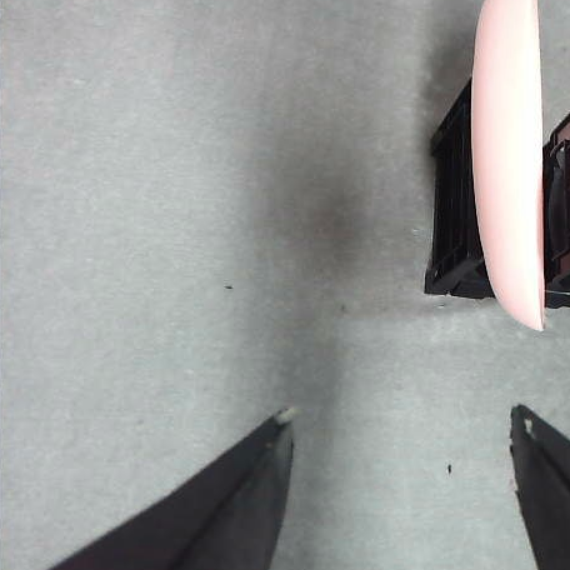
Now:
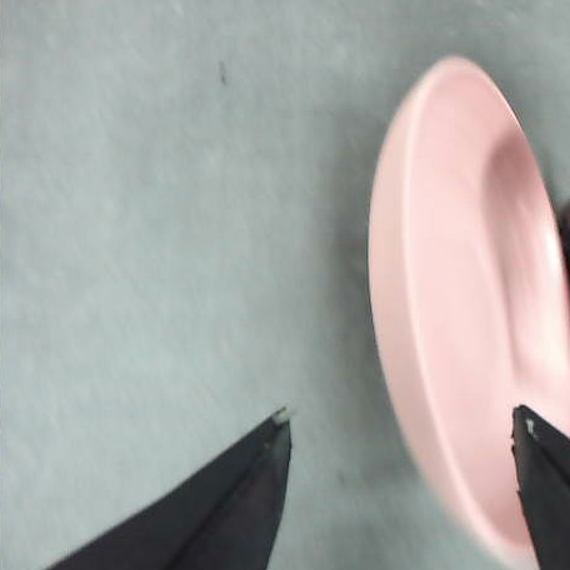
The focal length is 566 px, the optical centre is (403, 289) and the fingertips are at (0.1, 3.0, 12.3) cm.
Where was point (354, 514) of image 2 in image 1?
[348, 339]
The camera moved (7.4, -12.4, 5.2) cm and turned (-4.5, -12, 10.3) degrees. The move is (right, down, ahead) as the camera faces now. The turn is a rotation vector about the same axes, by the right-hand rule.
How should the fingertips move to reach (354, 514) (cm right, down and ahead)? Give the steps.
Same point in image 1: (348, 339)
Lens distortion: small
Without the rotation = (348, 339) rotated by (4.5, 12, -10.3) degrees = (472, 293)
Disparity in y = 293 - 514 = -221 px
Pixels from centre = 293 - 289 = 4 px
Depth = (focal length * move down - pixels from centre * move ahead) / disparity = (566 * (-12.4) - 4 * 5.2) / (-221) = (-7018.4 - 20.8) / (-221) = -7039.2 / (-221) = 31.9 cm
Right of the camera = (x - centre x) * depth / focal length = (354 - 403) * 31.9 / 566 = -2.8 cm
Down from the camera = (y - centre y) * depth / focal length = (514 - 289) * 31.9 / 566 = 12.7 cm
Offset = (right, down, depth) - fingertips = (-2.8, 12.7, 31.9) - (0.1, 3.0, 12.3) = (-2.9, 9.7, 19.6) cm
Between the fingers? no
